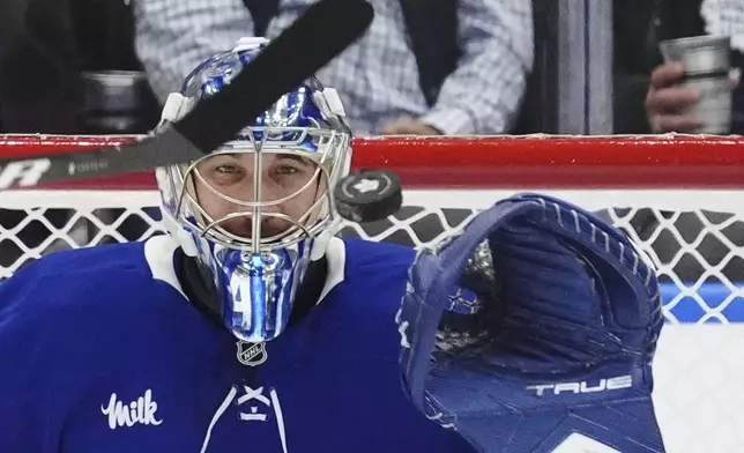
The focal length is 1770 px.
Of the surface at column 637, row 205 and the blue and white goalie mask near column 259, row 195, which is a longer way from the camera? The surface at column 637, row 205.
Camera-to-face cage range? 6.9 ft.
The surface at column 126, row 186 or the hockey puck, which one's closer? The hockey puck.
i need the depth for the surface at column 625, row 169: 7.6 ft.
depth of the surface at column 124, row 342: 7.2 ft.
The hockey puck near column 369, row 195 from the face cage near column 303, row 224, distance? 0.7 ft.
